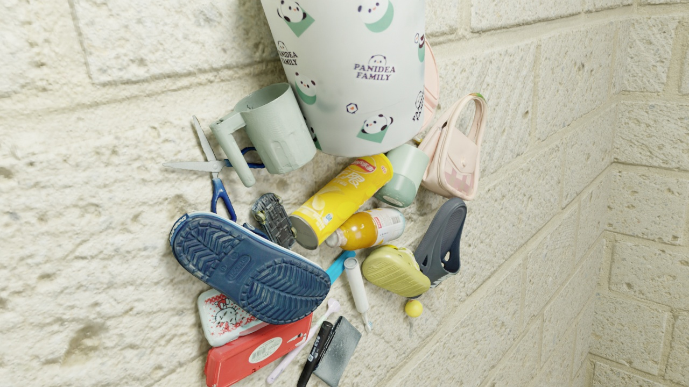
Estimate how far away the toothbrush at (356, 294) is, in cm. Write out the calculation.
Opposite edges: (349, 257), (368, 332)
True size across the line of sight ≈ 15.3 cm
Apparent size = √((368 - 349)² + (332 - 257)²) = 77 px
Focal length ≈ 490 px
Depth = focal length × true size / apparent size = 490 × 15.3 / 77 = 97.4 cm
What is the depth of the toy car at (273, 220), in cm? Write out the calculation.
Opposite edges: (262, 195), (289, 249)
True size across the line of sight ≈ 9.3 cm
Apparent size = √((289 - 262)² + (249 - 195)²) = 60 px
Depth = focal length × true size / apparent size = 490 × 9.3 / 60 = 76.0 cm
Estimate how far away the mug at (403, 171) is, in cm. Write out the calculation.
Opposite edges: (412, 145), (389, 205)
True size across the line of sight ≈ 12.6 cm
Apparent size = √((412 - 389)² + (205 - 145)²) = 64 px
Depth = focal length × true size / apparent size = 490 × 12.6 / 64 = 96.5 cm
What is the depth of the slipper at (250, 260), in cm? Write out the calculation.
Opposite edges: (171, 229), (318, 306)
True size across the line of sight ≈ 23.7 cm
Apparent size = √((318 - 171)² + (306 - 229)²) = 166 px
Depth = focal length × true size / apparent size = 490 × 23.7 / 166 = 70.0 cm
